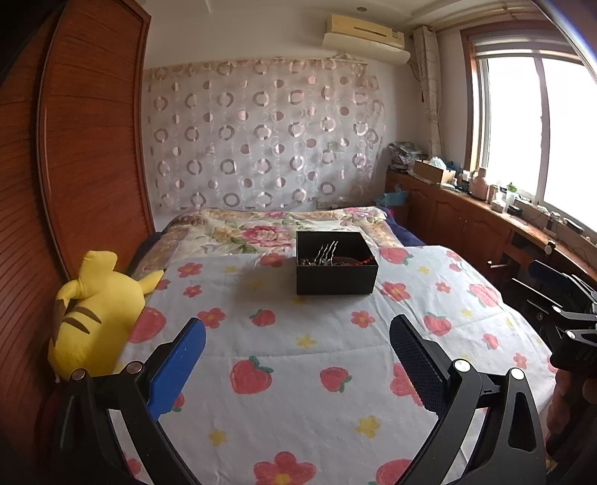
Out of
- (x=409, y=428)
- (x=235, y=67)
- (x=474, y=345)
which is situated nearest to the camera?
(x=409, y=428)

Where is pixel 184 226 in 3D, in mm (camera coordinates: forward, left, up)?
(1193, 646, 155)

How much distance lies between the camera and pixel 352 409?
19.4 cm

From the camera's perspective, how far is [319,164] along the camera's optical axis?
2.053 meters

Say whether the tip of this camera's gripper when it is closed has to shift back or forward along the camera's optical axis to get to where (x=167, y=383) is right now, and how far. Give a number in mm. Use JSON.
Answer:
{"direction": "back", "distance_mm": 65}

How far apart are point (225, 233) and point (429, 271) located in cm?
99.7

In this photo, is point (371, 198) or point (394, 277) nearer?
point (394, 277)

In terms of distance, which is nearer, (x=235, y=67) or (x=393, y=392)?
(x=393, y=392)

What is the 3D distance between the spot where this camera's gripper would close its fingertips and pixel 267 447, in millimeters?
151

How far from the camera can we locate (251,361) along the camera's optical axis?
24.9 centimetres

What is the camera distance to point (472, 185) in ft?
4.386

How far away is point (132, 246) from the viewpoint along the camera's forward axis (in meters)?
0.923

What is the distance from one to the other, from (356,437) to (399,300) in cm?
23.5

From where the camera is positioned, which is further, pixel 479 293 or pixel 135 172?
pixel 135 172

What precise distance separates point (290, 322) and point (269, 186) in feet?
6.317

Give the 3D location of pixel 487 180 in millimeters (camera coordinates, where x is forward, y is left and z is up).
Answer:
(1205, -1398, 541)

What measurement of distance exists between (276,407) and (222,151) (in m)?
2.066

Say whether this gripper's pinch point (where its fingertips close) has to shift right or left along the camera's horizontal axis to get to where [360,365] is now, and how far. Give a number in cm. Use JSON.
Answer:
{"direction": "right", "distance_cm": 7.5}

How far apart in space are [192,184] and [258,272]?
1886mm

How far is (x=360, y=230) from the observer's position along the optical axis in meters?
1.269

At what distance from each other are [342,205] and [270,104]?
1213 millimetres

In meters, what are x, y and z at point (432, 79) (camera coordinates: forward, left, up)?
(1.413, -1.272, 1.649)

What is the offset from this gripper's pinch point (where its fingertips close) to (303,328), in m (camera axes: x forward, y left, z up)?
(0.169, -0.007, -0.066)

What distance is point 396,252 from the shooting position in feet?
1.608

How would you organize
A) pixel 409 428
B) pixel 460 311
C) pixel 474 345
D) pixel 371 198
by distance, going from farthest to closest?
pixel 371 198 > pixel 460 311 > pixel 474 345 > pixel 409 428

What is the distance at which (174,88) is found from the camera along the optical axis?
4.735 feet

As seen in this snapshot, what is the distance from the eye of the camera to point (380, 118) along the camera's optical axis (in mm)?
1883
